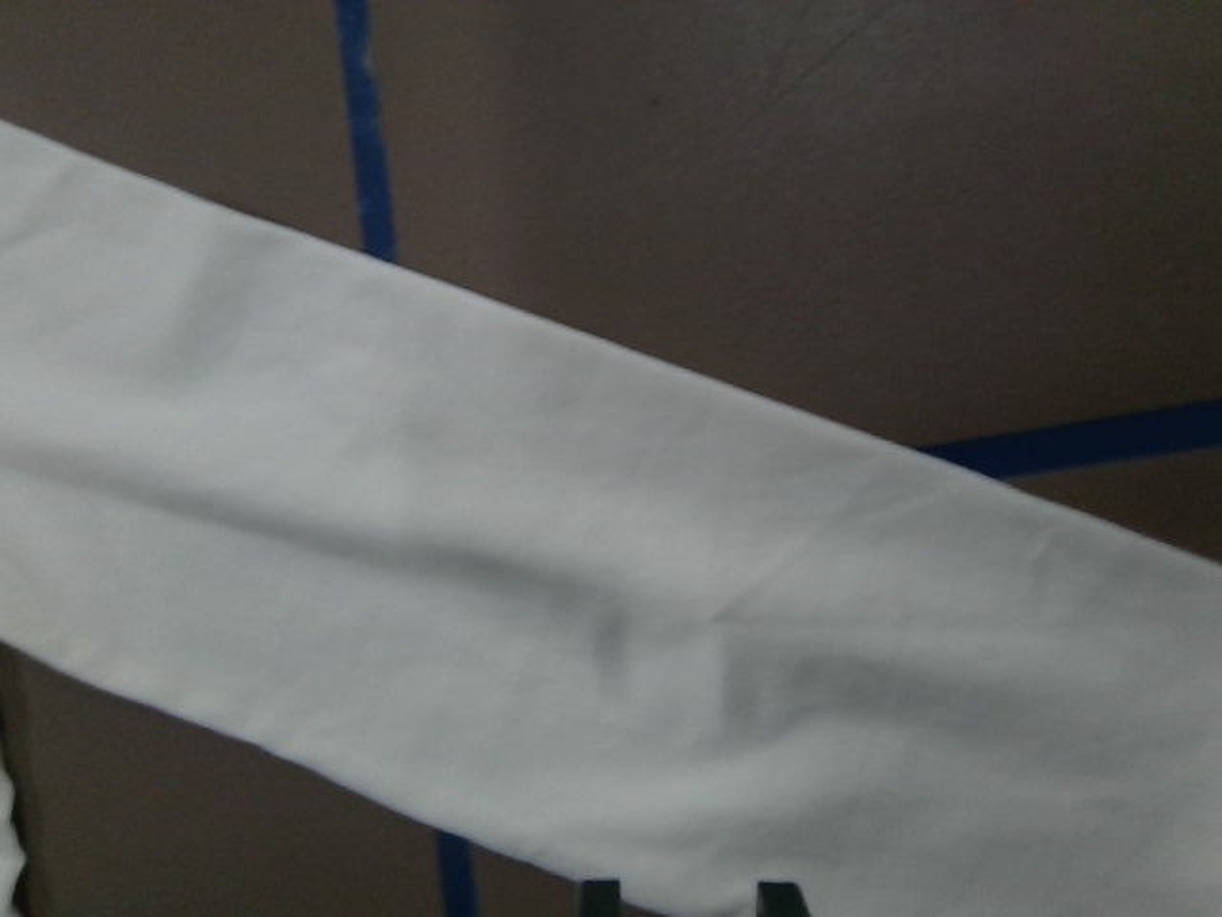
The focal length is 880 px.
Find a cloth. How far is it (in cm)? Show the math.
Location: (600, 610)
Endpoints: (490, 847), (664, 366)
Span in the image = √((664 − 490)² + (847 − 366)²) = 512 px
Physical span ≈ 13.5 cm
Distance from the camera = focal length × physical span ÷ span in the image = 880 × 13.5 ÷ 512 = 23.2 cm
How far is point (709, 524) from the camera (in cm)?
21.9
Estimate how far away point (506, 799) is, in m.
0.233
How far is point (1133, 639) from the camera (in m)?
0.197
